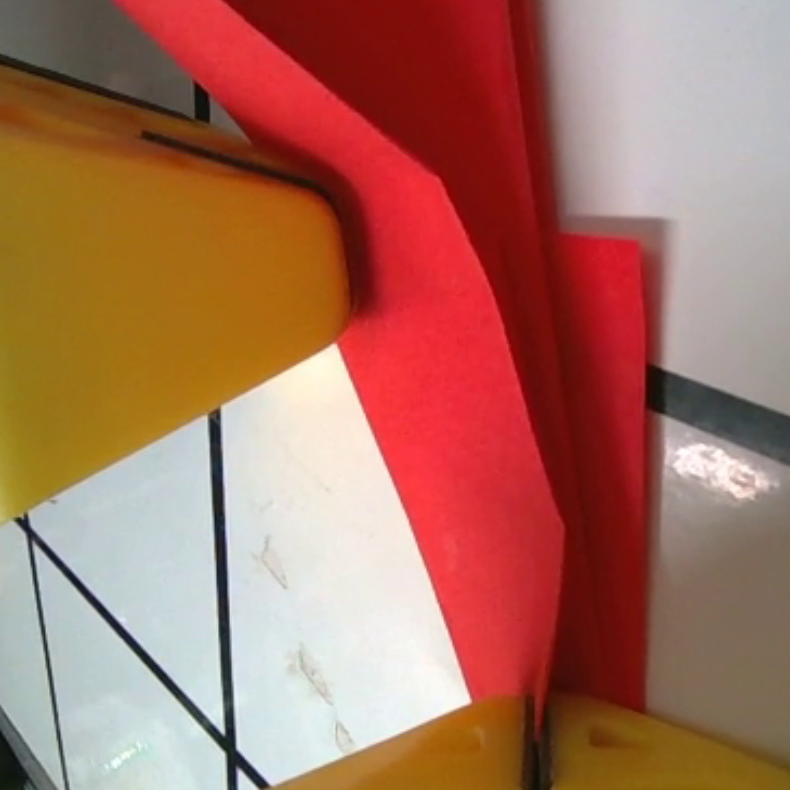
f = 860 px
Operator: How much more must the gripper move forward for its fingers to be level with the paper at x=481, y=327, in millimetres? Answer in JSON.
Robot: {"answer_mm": 6}
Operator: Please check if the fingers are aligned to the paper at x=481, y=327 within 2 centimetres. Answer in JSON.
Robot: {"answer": false}
